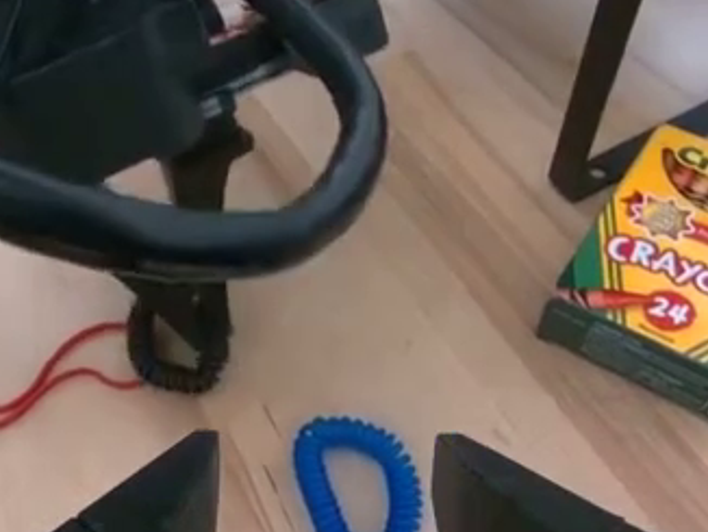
What side-to-side motion aligns the claw with the crayon box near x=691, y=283? Right by 13.0cm
Please estimate how far the crayon box lies ahead of the gripper tips along its pointing axis. 13.0cm
